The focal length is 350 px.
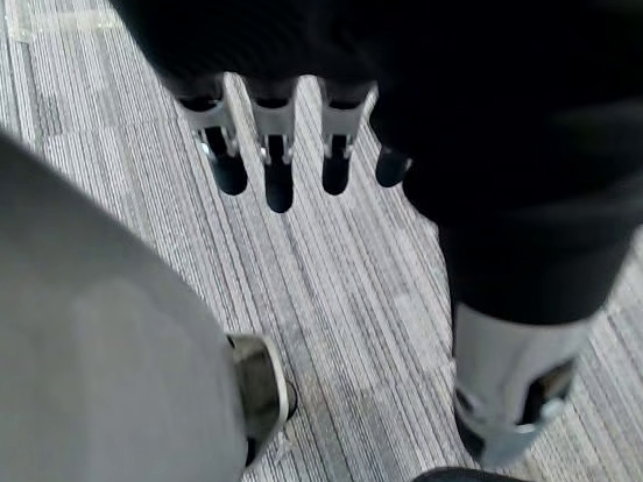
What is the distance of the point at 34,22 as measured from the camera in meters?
0.511

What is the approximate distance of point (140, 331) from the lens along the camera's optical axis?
0.072m

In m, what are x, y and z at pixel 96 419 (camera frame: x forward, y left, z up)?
(0.060, 0.040, -0.031)

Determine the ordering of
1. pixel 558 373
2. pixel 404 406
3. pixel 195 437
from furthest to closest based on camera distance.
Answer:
pixel 404 406
pixel 195 437
pixel 558 373

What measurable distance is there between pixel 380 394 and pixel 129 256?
1.271 ft

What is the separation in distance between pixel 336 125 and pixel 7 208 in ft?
0.359

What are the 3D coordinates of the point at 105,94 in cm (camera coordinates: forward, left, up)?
(48.6, 28.8, 19.4)

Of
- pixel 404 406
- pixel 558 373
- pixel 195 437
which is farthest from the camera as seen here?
pixel 404 406

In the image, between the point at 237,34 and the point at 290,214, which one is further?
the point at 290,214

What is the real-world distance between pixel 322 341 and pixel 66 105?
1.466ft

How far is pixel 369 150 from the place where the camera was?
0.538 m

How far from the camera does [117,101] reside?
486mm

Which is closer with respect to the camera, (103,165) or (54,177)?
(54,177)

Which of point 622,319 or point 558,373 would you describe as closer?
point 558,373

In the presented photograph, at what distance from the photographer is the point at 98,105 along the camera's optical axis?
0.478 metres

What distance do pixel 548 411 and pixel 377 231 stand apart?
1.417ft

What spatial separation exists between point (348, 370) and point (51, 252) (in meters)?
0.385

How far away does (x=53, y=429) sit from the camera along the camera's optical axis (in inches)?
2.12

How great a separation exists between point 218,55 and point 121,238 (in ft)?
0.139

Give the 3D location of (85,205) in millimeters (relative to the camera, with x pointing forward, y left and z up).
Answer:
(68, 45, 7)

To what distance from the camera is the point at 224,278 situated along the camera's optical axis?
1.374 ft

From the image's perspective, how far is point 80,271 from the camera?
64 millimetres

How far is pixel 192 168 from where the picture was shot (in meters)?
0.468
